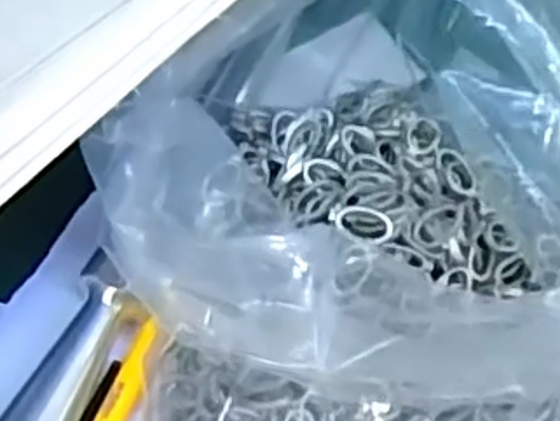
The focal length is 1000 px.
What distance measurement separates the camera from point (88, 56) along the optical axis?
219 mm

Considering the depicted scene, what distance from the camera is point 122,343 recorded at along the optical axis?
29.9 centimetres

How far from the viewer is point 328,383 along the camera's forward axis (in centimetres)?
27.7

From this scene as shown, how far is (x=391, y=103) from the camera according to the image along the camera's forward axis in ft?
1.011

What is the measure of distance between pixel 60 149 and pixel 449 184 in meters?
0.123

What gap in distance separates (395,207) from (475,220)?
27 millimetres

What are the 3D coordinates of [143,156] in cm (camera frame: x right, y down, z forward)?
(-3.6, -1.4, 26.4)

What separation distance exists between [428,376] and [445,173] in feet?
0.192

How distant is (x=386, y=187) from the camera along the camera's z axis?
286 mm

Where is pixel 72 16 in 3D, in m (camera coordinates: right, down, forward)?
(-0.047, -0.044, 0.222)

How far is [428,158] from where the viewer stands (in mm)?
297

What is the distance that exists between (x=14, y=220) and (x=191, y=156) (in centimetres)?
6.7

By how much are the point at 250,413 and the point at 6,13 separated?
0.417 ft

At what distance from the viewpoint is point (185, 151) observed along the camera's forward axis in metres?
0.280

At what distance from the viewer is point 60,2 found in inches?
8.81

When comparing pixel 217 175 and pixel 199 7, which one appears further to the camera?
pixel 217 175

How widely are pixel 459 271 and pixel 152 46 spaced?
11.2 centimetres

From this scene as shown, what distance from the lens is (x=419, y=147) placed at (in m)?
0.299

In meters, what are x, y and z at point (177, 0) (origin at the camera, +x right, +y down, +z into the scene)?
(-0.023, -0.048, 0.226)
